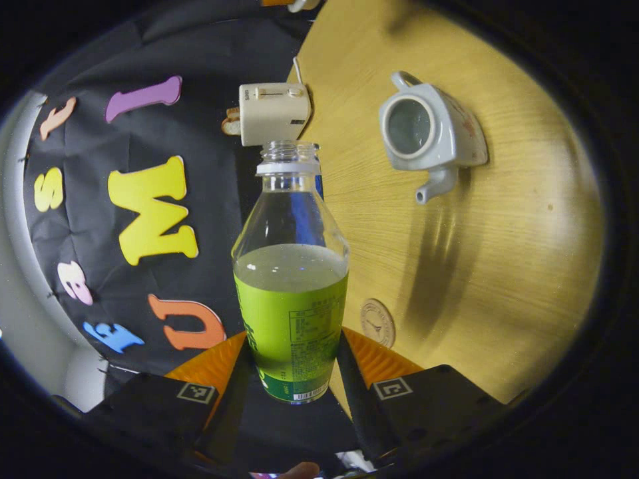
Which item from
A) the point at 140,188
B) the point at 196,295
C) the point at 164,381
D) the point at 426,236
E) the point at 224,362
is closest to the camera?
the point at 164,381

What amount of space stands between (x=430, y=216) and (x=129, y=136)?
81.2cm

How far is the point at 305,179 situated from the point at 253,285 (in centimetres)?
6.2

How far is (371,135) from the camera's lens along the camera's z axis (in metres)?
0.23

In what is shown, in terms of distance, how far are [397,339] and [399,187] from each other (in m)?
0.20

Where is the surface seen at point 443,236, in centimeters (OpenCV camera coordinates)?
(10.8, -0.4, 16.2)

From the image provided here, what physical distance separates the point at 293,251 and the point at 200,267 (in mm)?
590

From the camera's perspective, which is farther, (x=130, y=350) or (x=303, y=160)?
(x=130, y=350)

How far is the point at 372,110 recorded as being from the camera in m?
0.21

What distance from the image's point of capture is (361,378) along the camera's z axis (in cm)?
7.9

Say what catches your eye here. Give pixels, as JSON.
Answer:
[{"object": "coaster", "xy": [377, 322]}, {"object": "teapot", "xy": [430, 133]}, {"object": "desk", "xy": [504, 266]}, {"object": "water bottle", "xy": [291, 279]}]

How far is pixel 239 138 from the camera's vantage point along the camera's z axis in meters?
0.51

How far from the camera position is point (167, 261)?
1.758 feet

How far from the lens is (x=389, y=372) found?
0.08m

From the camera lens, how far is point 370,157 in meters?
0.25

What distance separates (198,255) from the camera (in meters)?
0.55

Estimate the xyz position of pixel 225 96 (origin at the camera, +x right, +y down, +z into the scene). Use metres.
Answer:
(-0.273, -0.520, 0.478)
